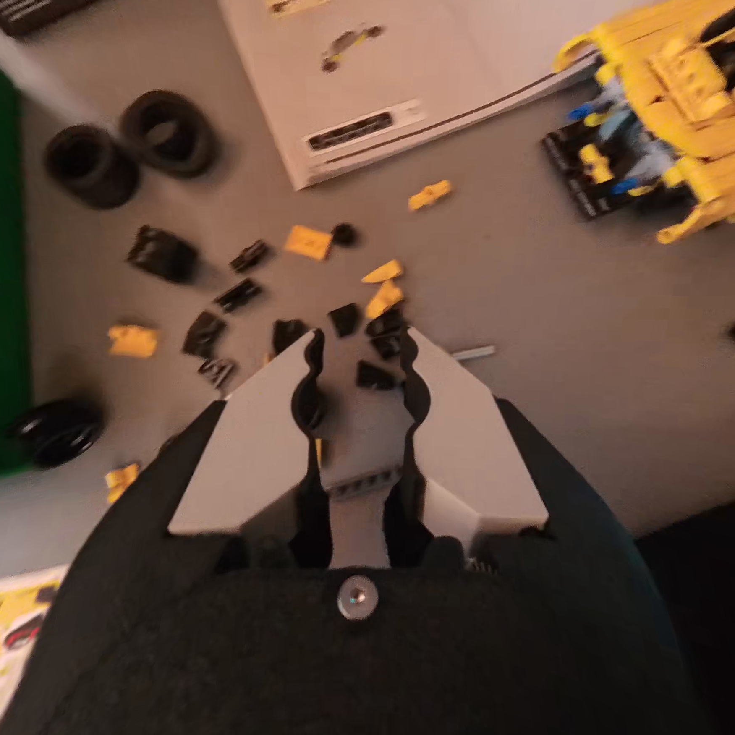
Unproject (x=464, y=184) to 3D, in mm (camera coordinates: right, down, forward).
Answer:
(59, -112, 206)

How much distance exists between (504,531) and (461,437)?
0.023 m

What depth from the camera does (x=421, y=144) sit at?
21.1 cm

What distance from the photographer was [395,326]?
188 millimetres

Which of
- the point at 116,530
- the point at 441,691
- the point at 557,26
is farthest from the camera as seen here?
the point at 557,26

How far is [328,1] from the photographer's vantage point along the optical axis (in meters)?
0.225

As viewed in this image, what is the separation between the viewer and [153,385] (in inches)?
7.66

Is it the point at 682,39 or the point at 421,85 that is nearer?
the point at 682,39

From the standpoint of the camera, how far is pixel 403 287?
0.198 meters

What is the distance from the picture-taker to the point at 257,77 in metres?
0.218

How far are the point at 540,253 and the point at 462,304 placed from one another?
0.056 metres

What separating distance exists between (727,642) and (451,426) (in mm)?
174

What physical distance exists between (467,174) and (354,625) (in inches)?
9.10

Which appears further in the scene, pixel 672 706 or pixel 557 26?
pixel 557 26

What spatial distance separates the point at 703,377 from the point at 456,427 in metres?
0.187

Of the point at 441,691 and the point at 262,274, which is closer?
the point at 441,691

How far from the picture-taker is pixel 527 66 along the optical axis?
20.9 centimetres

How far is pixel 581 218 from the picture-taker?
20.0 cm

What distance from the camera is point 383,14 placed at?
22.1cm

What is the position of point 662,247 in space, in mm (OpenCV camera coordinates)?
(170, -69, 195)

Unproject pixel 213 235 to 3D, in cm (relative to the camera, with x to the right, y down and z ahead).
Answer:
(-9.5, -8.2, 20.8)

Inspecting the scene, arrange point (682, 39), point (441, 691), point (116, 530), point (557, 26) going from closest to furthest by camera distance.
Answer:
point (441, 691), point (116, 530), point (682, 39), point (557, 26)

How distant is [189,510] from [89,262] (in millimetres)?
219
